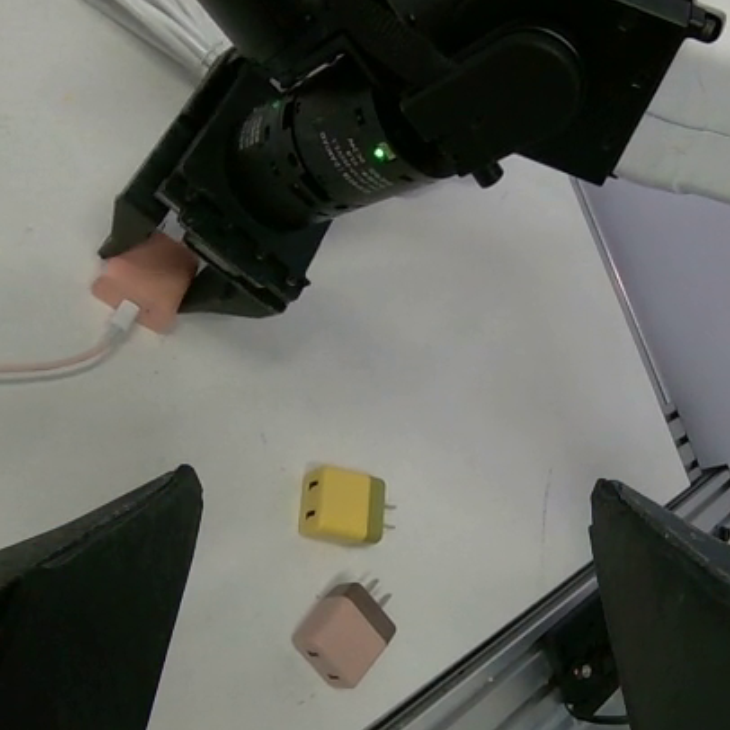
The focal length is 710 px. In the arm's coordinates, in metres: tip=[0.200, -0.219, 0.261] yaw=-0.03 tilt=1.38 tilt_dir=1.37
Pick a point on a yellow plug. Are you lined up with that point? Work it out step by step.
Yellow plug: pixel (342, 502)
Going straight down, the gripper lands at: (52, 614)
Gap right in the image ≈ 0.138 m
Gap up in the image ≈ 0.077 m
Image right, in the arm's axes = (cos(yaw), sin(yaw)) = (cos(-0.03), sin(-0.03)) = (1.000, -0.030)
Image up, in the arm's axes = (-sin(yaw), cos(yaw)) = (0.030, 1.000)
Move = gap right · image right + gap up · image up = 0.138 · (1.000, -0.030) + 0.077 · (0.030, 1.000) = (0.140, 0.073) m
New position = tip + move = (0.200, -0.219) + (0.140, 0.073) = (0.340, -0.146) m
Length of the move = √(0.140² + 0.073²) = 0.158 m
Lined up (within 0.02 m)? 0.158 ≥ 0.02, so no
